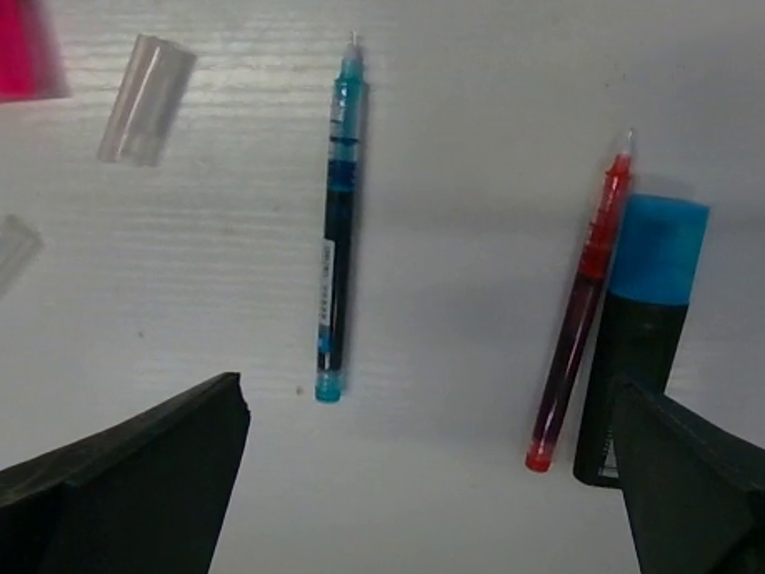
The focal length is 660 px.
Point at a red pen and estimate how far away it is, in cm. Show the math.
Position in the image: (594, 266)
Endpoints: (536, 471), (631, 130)
Size in pixels = sqrt((631 - 536)^2 + (471 - 130)^2) = 354 px
Actual size: about 12.4 cm
Distance = focal length * actual size / size in pixels = 660 * 12.4 / 354 = 23.1 cm
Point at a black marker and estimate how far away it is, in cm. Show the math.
Position in the image: (649, 286)
Endpoints: (598, 333), (676, 351)
Size in pixels = sqrt((676 - 598)^2 + (351 - 333)^2) = 80 px
Actual size: about 2.6 cm
Distance = focal length * actual size / size in pixels = 660 * 2.6 / 80 = 21.4 cm
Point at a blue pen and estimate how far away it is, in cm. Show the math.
Position in the image: (349, 87)
Endpoints: (325, 401), (352, 33)
Size in pixels = sqrt((352 - 325)^2 + (401 - 33)^2) = 369 px
Actual size: about 12.3 cm
Distance = focal length * actual size / size in pixels = 660 * 12.3 / 369 = 22.0 cm
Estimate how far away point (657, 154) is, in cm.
21.2
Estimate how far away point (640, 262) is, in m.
0.21
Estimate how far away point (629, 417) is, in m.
0.13
